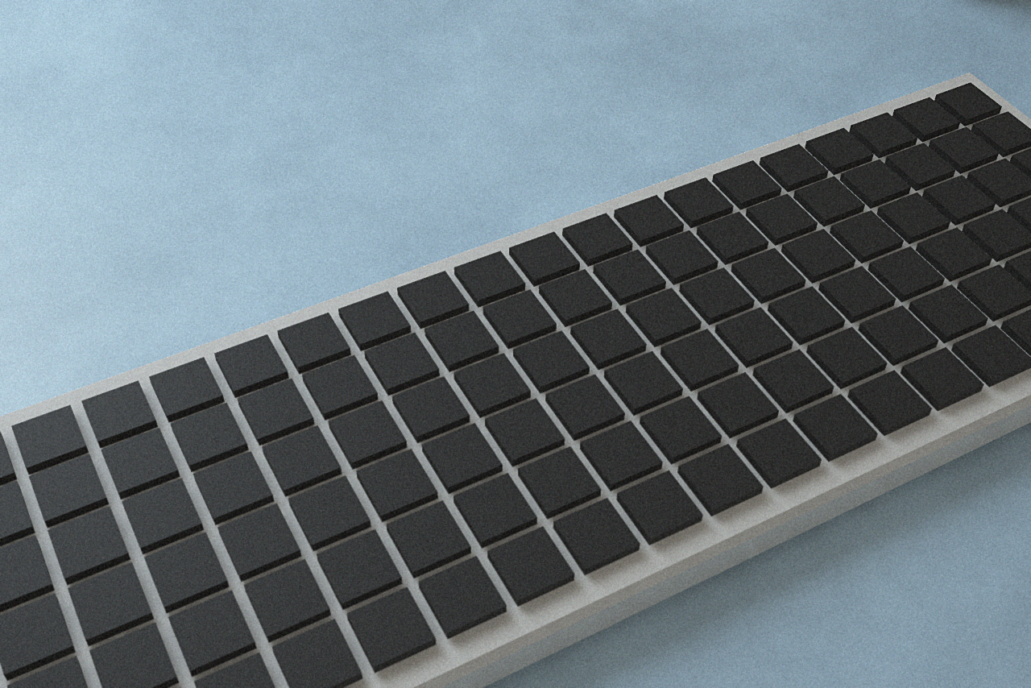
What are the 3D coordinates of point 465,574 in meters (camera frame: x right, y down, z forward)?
(-0.012, 0.057, 0.312)

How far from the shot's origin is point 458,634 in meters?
0.304

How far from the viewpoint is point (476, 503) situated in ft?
1.072

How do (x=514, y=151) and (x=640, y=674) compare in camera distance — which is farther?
(x=514, y=151)

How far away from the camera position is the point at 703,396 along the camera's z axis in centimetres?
35.2

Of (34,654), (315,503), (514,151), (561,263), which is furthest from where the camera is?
(514,151)

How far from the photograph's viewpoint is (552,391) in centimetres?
35.3

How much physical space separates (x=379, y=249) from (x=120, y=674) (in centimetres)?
16.9

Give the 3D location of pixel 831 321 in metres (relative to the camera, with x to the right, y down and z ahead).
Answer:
(0.093, -0.007, 0.373)

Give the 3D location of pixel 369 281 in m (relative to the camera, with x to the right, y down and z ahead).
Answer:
(-0.047, -0.020, 0.405)

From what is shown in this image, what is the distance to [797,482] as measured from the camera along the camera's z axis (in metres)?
0.336

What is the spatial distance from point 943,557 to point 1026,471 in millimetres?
42

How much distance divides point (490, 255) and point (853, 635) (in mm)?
153

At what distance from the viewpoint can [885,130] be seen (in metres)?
0.434

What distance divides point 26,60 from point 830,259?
30.9cm

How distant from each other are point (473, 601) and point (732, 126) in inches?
8.98

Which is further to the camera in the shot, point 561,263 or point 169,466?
point 561,263

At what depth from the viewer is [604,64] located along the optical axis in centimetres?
48.7

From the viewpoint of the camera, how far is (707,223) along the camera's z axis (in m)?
0.401

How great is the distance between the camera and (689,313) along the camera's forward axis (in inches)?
14.71

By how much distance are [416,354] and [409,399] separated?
0.017 meters

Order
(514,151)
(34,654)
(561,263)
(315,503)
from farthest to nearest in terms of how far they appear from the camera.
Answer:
(514,151) > (561,263) > (315,503) > (34,654)
